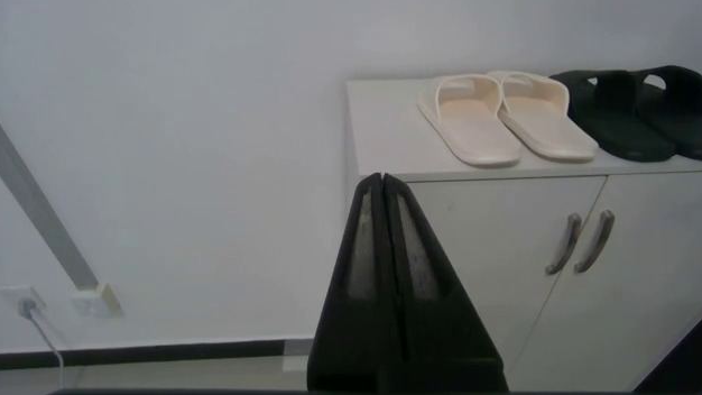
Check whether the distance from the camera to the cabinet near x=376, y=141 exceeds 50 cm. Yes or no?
no
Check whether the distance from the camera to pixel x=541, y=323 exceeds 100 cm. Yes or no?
no
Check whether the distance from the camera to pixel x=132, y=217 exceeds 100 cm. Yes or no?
no
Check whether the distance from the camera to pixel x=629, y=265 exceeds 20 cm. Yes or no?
yes
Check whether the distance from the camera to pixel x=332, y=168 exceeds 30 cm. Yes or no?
yes
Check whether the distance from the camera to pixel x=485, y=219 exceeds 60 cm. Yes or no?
no
